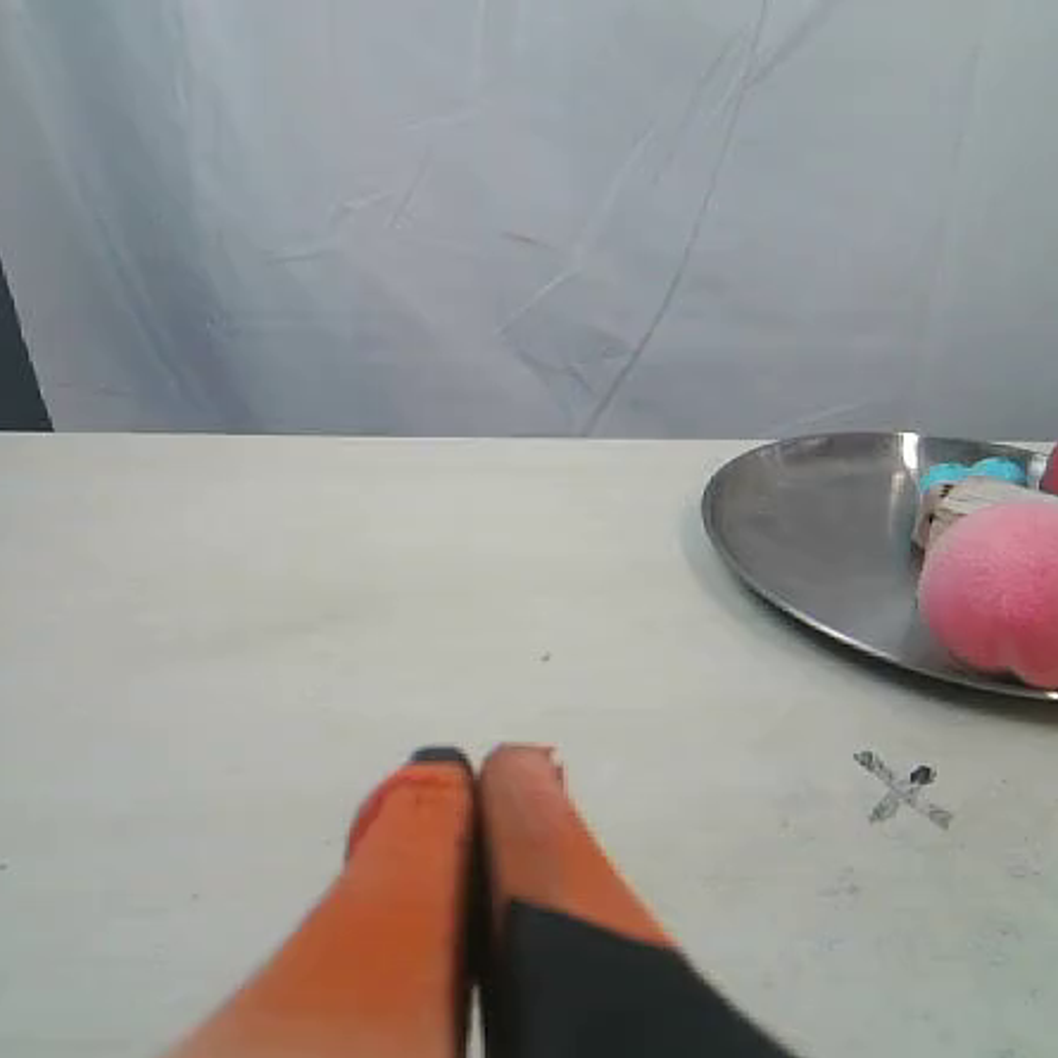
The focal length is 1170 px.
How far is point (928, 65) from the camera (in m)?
0.754
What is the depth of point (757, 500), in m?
0.635
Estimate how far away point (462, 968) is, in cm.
9.0
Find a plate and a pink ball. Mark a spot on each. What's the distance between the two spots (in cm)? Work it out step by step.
Plate: at (809, 517), depth ≈ 62.0 cm
Pink ball: at (1025, 593), depth ≈ 45.3 cm
Gap across the image ≈ 4.5 cm
Depth gap = 62.0 − 45.3 = 16.7 cm
Straight-line distance = √(gap across the image² + depth gap²) = √(4.5² + 16.7²) = 17.3 cm
